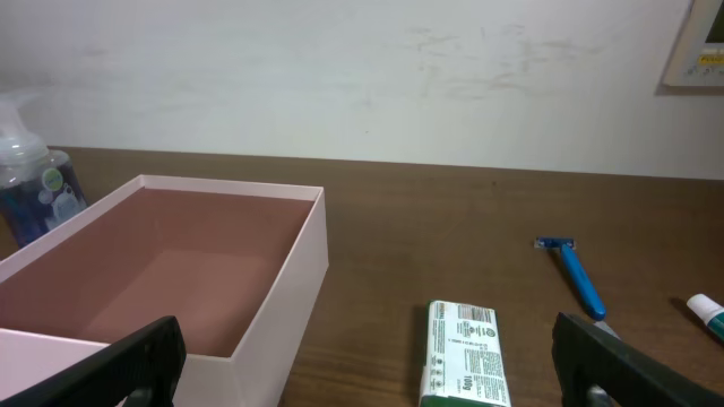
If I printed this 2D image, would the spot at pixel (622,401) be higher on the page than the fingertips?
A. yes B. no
B
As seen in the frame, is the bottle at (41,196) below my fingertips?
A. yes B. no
B
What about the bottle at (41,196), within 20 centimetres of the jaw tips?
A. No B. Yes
A
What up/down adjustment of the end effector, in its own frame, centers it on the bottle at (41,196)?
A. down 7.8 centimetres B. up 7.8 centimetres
A
